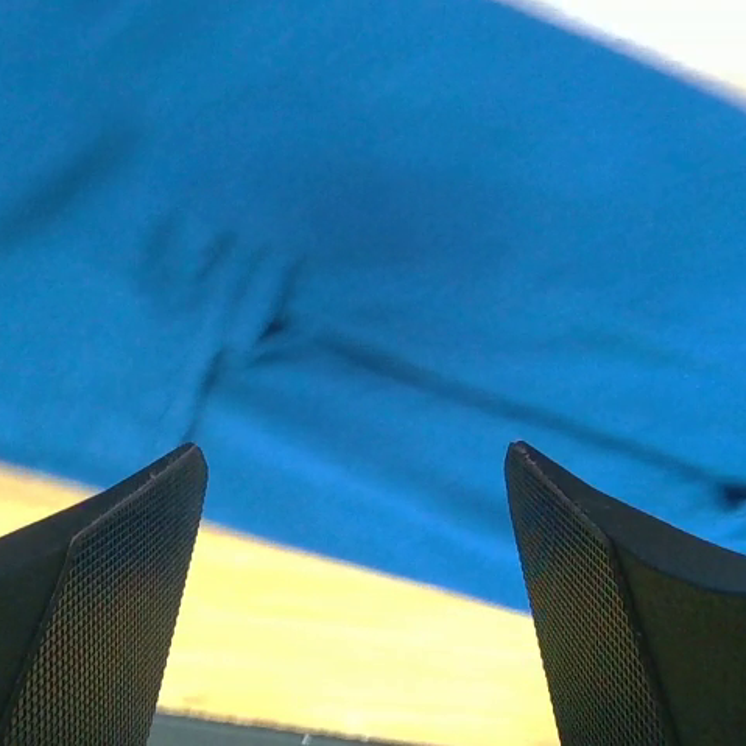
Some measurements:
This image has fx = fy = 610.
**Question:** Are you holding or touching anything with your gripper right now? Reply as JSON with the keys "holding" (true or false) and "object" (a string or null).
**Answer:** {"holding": false, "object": null}

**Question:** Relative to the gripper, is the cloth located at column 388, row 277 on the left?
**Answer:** No.

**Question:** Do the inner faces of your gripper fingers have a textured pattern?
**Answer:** Yes, their inner faces have a fine, grid-like texture.

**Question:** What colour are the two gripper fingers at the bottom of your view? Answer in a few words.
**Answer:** Black or dark grey

